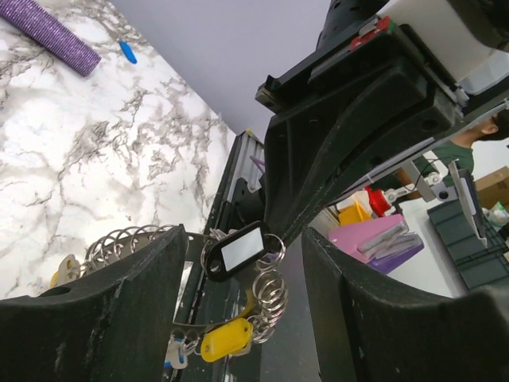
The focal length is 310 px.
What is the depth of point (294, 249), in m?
0.695
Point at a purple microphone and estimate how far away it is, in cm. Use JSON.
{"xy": [48, 36], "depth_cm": 40.3}
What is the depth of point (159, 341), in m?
0.107
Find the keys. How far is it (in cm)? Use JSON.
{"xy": [227, 341], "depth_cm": 22.9}
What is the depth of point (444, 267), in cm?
230.9
